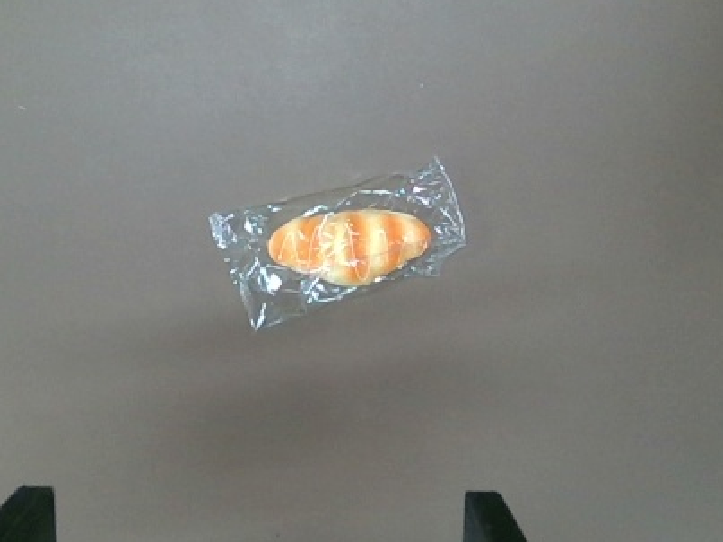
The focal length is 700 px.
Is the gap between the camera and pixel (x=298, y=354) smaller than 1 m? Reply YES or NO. YES
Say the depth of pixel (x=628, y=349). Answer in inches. 24.9 in
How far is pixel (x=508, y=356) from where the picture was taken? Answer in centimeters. 62.3 cm
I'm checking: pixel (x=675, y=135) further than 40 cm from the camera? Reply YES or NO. YES
